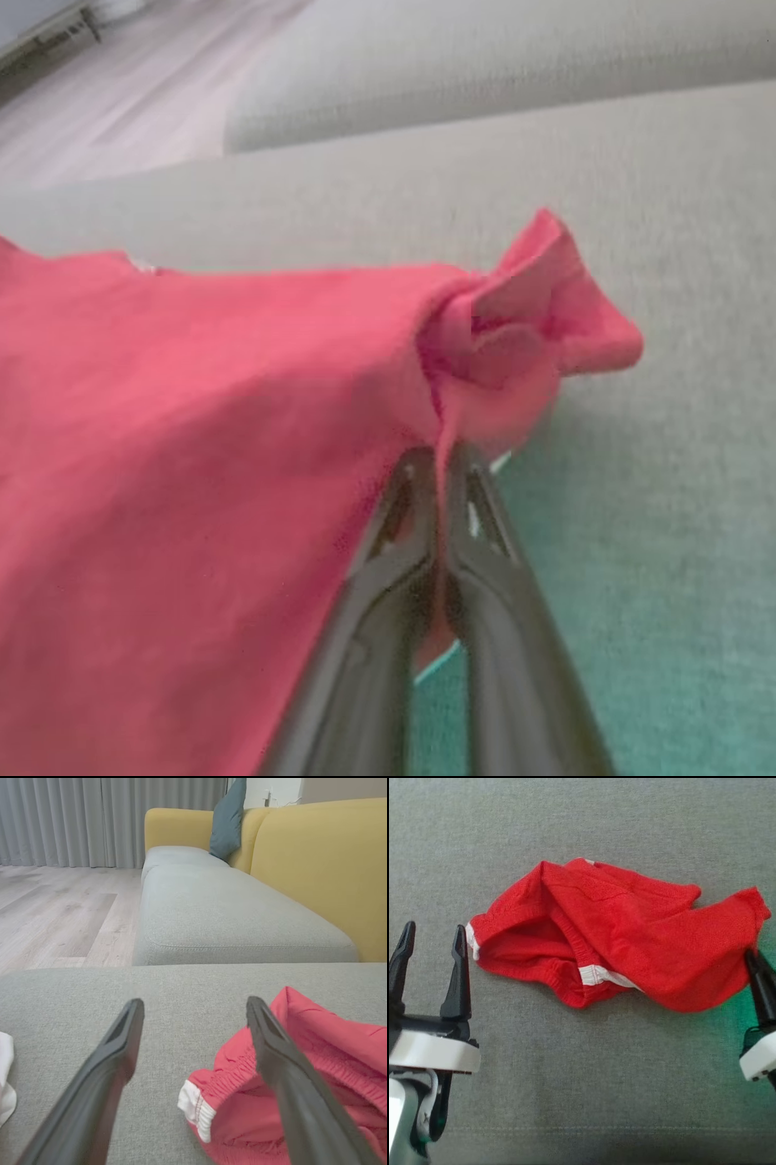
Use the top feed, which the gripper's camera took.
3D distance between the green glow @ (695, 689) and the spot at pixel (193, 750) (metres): 0.094
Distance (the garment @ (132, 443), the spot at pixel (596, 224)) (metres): 0.178
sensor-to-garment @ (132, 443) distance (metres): 0.113
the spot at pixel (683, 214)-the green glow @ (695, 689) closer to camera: green glow @ (695, 689)
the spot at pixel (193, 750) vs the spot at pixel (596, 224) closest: spot at pixel (193, 750)
